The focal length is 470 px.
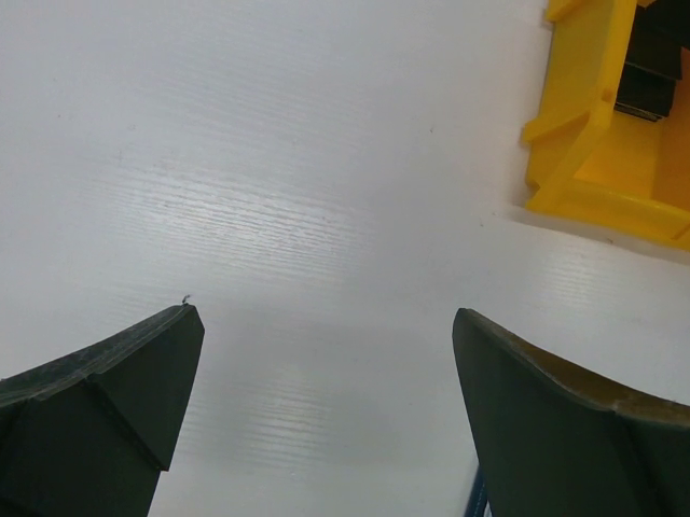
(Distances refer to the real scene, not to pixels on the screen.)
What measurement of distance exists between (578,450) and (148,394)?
0.090m

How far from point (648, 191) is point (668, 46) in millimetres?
99

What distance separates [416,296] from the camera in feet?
0.992

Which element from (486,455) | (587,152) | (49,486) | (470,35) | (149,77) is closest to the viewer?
(49,486)

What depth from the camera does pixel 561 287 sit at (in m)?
0.323

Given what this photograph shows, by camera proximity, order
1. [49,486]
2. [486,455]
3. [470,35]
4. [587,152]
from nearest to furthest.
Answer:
[49,486]
[486,455]
[587,152]
[470,35]

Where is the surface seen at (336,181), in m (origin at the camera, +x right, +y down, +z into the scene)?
(-0.005, -0.049, 0.296)

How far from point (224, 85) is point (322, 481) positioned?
251 millimetres

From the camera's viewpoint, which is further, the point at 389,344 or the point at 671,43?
the point at 671,43

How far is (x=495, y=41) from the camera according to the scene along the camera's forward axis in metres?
0.323

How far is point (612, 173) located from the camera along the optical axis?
1.090 ft

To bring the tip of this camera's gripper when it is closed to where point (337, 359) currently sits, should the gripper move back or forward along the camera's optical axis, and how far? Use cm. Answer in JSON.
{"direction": "forward", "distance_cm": 14.1}

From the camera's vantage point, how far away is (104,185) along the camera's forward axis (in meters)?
0.269

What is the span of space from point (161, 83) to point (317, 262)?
0.468 feet

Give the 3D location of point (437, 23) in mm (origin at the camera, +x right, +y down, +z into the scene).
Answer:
(62, -158, 316)

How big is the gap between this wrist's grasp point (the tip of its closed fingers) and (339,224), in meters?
0.151

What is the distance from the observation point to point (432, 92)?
1.024 ft

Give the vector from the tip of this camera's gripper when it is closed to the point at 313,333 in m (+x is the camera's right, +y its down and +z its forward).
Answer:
(-0.013, 0.028, 0.139)

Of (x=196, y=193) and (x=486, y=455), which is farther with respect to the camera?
(x=196, y=193)

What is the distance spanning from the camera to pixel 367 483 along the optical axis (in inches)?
11.40

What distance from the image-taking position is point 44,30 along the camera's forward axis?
0.879ft

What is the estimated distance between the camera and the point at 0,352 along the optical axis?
0.832 ft

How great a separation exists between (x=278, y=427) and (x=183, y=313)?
0.559 feet

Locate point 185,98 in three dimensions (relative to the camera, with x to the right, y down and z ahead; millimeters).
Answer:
(-96, -97, 281)

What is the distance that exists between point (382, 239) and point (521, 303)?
0.346ft

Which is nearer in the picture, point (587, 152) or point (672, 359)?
point (587, 152)

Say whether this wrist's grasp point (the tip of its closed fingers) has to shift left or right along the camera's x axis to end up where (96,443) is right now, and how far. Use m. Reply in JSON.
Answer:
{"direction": "left", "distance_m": 0.041}
